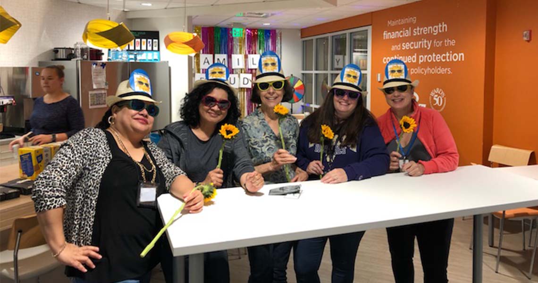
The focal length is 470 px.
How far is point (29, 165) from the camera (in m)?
3.123
